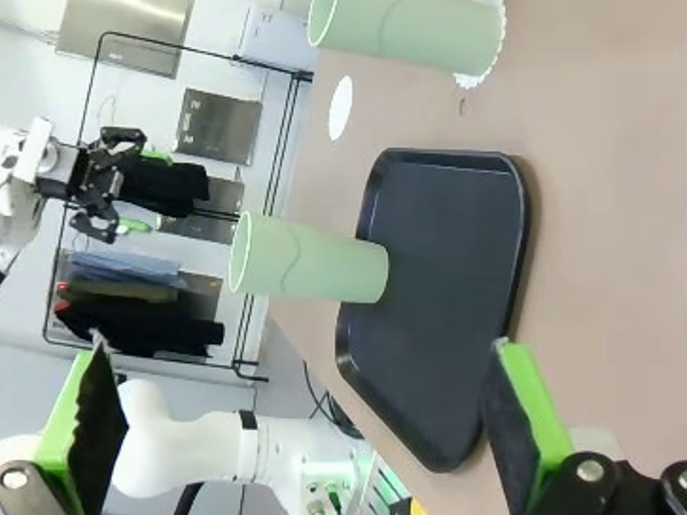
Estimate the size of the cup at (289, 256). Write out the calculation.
Physical span ≈ 16.8 cm
Edge pixels: (232, 251), (387, 265)
Apparent span = √((387 - 232)² + (265 - 251)²) = 156 px
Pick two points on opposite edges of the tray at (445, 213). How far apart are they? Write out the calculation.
Physical span ≈ 26.6 cm
Edge pixels: (401, 438), (462, 151)
Apparent span = √((462 - 401)² + (438 - 151)²) = 293 px
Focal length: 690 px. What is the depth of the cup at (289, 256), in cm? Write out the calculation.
Depth = focal length × physical span / apparent span = 690 × 16.8 / 156 = 74.3 cm
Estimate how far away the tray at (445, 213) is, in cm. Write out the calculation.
Depth = focal length × physical span / apparent span = 690 × 26.6 / 293 = 62.6 cm
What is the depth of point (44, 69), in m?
4.14
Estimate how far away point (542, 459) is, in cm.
9.7
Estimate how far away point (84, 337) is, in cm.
418.7
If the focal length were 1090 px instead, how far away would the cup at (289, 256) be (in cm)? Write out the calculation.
Depth = focal length × physical span / apparent span = 1090 × 16.8 / 156 = 117.4 cm
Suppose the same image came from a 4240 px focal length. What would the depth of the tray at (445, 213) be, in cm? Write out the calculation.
Depth = focal length × physical span / apparent span = 4240 × 26.6 / 293 = 384.9 cm
